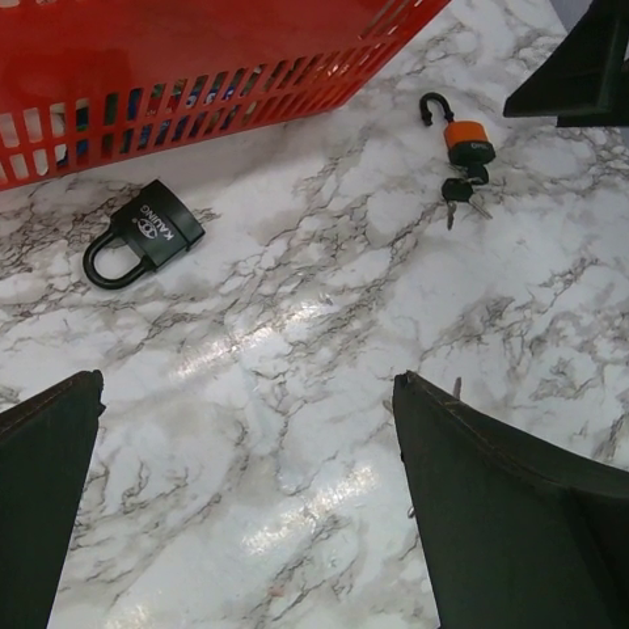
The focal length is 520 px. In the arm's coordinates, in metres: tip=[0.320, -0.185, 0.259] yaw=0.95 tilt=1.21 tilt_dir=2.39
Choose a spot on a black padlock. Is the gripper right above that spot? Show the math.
Black padlock: pixel (155, 223)
Going straight down, the gripper lands at: (148, 444)
Gap right in the image ≈ -0.010 m
Gap up in the image ≈ 0.157 m
Image right, in the arm's axes = (cos(yaw), sin(yaw)) = (cos(0.95), sin(0.95)) = (0.582, 0.813)
Image up, in the arm's axes = (-sin(yaw), cos(yaw)) = (-0.813, 0.582)
Move = gap right × image right + gap up × image up = -0.010 × (0.582, 0.813) + 0.157 × (-0.813, 0.582) = (-0.133, 0.083) m
New position = tip + move = (0.320, -0.185) + (-0.133, 0.083) = (0.187, -0.102) m
Distance to move = √((-0.133)² + 0.083²) = 0.157 m
Lined up (within 0.02 m)? 0.157 ≥ 0.02, so no
